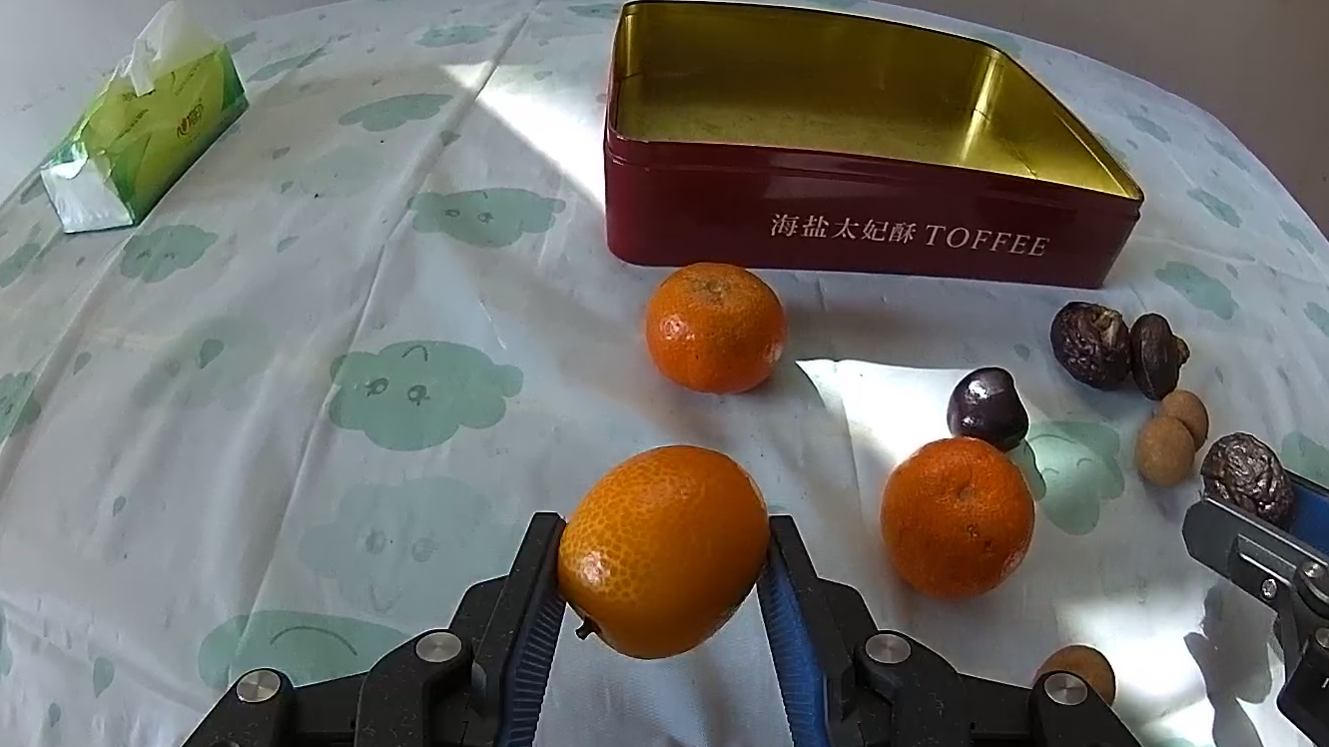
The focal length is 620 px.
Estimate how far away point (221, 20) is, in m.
0.580
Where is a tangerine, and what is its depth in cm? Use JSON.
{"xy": [661, 552], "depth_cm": 9.6}
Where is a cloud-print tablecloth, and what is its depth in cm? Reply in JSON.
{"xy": [259, 412], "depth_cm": 17.7}
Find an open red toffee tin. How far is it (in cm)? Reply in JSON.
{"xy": [856, 214], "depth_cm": 20.4}
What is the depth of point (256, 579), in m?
0.140
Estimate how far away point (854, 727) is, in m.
0.066
